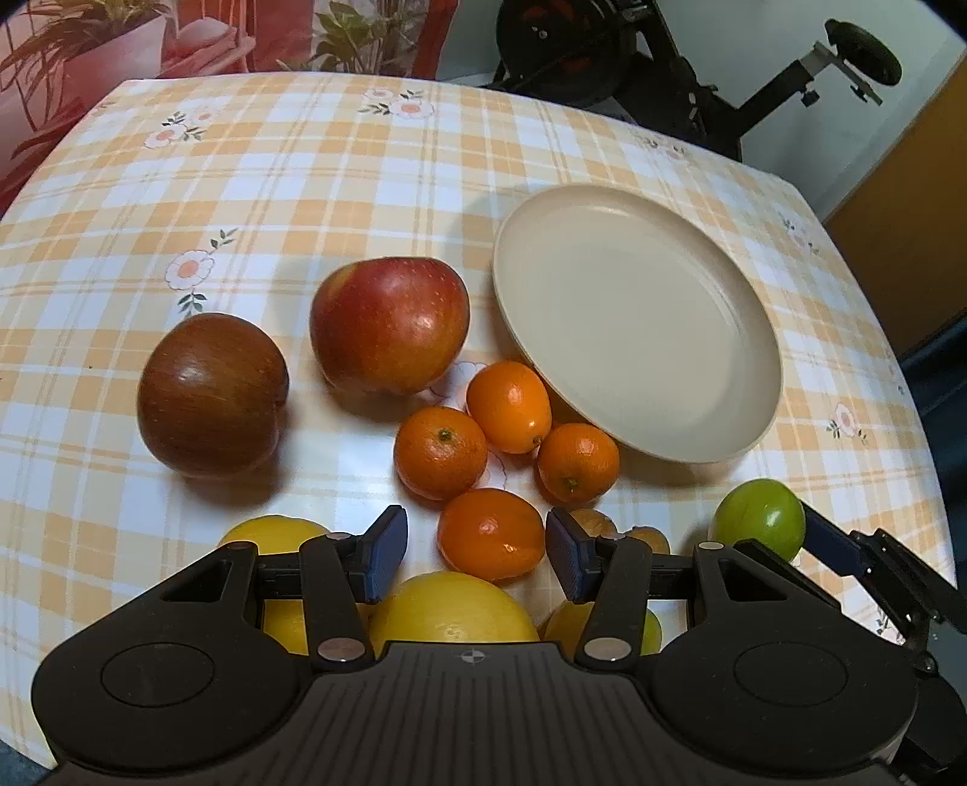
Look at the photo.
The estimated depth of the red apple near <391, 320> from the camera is 6.4 inches.
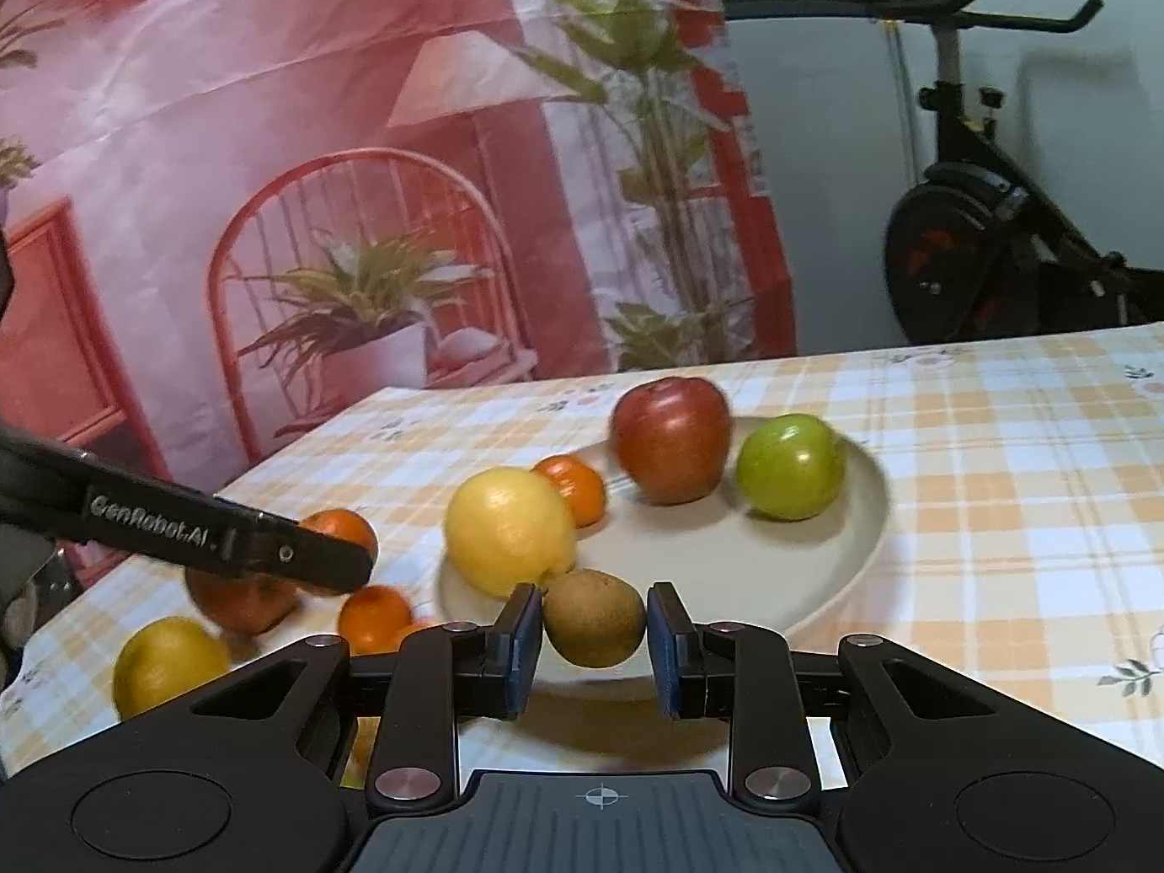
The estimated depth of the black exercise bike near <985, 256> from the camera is 40.5 inches.
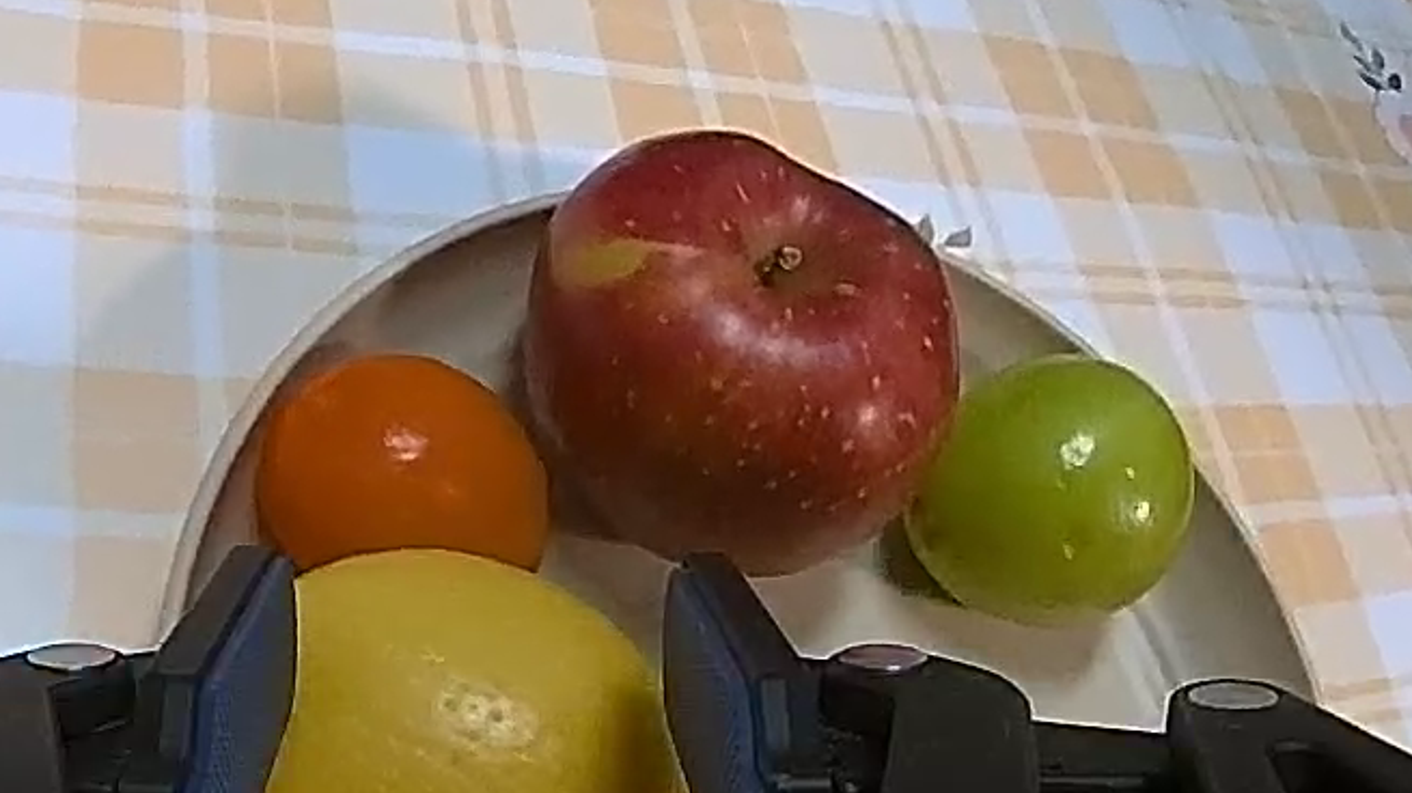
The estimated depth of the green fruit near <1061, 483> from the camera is 9.3 inches.
